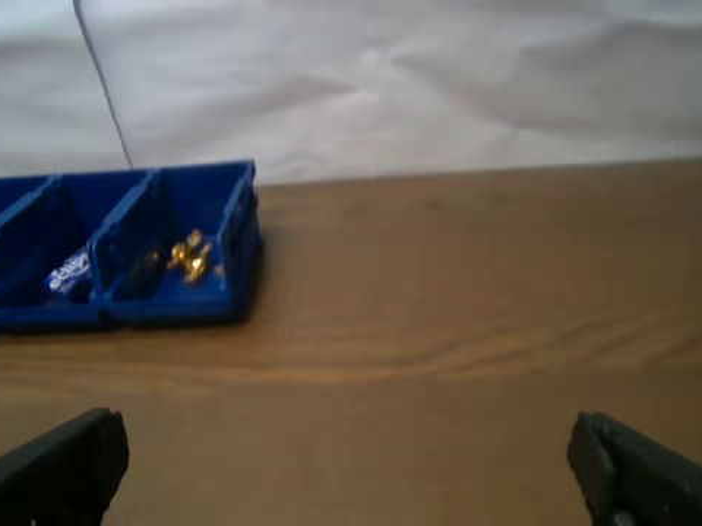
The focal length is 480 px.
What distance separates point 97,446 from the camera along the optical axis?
85mm

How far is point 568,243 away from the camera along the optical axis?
18.26 inches

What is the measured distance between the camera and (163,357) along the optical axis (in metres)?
0.361

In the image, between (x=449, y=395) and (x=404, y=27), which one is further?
(x=404, y=27)

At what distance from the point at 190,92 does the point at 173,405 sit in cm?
36.6

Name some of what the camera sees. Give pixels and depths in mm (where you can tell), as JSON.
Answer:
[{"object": "white backdrop", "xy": [442, 73], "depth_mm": 534}, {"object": "tray", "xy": [79, 257]}]

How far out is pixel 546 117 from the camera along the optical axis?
0.569 metres

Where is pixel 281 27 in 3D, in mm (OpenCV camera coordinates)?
(-73, -248, 503)

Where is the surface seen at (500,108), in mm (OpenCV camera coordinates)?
(176, -181, 560)

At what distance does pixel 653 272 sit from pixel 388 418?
28.2 centimetres

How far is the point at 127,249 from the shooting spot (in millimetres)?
390

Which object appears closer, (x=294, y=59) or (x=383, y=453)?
(x=383, y=453)

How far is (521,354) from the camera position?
1.120ft

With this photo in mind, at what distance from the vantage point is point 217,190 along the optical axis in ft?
1.575

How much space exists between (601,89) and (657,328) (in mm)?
325

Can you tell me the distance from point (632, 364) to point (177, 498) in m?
0.303

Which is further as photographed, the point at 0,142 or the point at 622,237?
the point at 0,142

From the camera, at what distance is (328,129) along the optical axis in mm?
564
